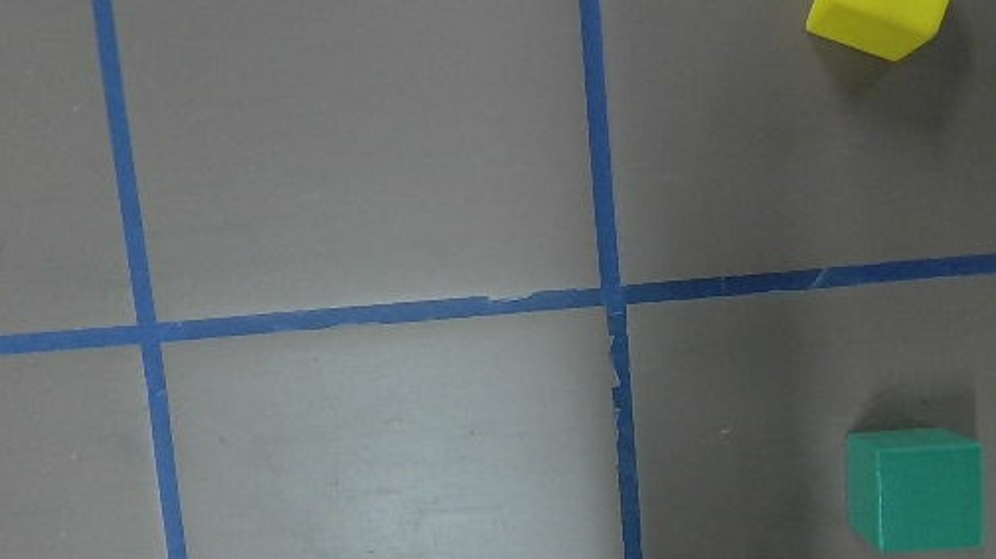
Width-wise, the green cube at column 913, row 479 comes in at 6 centimetres.
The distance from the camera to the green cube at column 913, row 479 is 42 centimetres.
